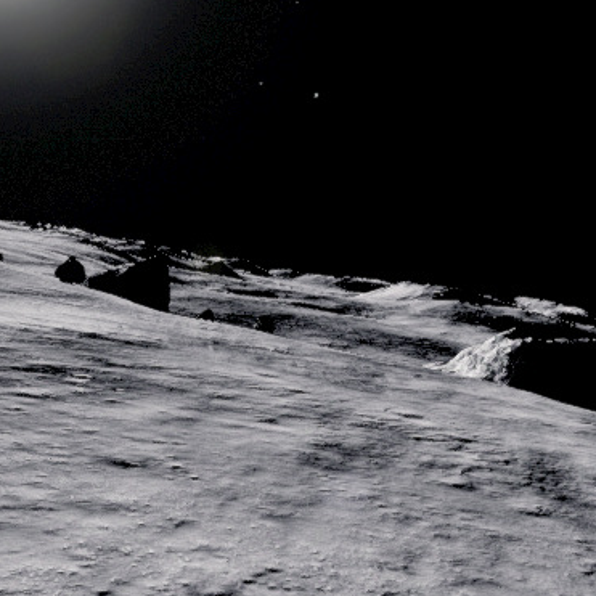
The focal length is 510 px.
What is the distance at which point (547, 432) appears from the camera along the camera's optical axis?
25.8 meters

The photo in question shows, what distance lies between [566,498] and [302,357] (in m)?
21.3

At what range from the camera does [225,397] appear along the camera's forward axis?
68.8 ft

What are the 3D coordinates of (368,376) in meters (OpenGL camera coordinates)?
(4.47, -5.32, -32.90)

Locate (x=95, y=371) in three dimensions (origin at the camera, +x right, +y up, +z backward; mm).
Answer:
(-8561, -3249, -20948)

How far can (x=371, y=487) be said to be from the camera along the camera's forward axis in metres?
14.0

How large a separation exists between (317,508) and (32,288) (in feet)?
142

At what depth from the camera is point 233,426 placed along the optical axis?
1720 centimetres

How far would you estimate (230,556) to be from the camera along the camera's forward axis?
885cm

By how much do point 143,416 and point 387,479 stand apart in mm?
8022

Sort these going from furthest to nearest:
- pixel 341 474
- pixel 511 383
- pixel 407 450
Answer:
pixel 511 383
pixel 407 450
pixel 341 474

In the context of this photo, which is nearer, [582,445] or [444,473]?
[444,473]

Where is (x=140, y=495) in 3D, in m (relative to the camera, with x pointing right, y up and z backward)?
(-3.46, -4.39, -10.62)

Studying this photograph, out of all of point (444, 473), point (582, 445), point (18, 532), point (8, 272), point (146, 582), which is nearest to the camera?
point (146, 582)

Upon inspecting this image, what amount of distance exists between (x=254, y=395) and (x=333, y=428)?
4339mm

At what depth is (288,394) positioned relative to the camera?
23884 millimetres

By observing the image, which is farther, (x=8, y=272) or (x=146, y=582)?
(x=8, y=272)

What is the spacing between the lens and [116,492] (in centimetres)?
1054

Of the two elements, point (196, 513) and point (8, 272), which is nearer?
point (196, 513)

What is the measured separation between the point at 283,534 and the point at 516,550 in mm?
5699

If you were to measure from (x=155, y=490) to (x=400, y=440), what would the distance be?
11233 mm

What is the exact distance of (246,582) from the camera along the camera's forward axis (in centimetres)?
813

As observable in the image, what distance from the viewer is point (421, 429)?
22.0 m
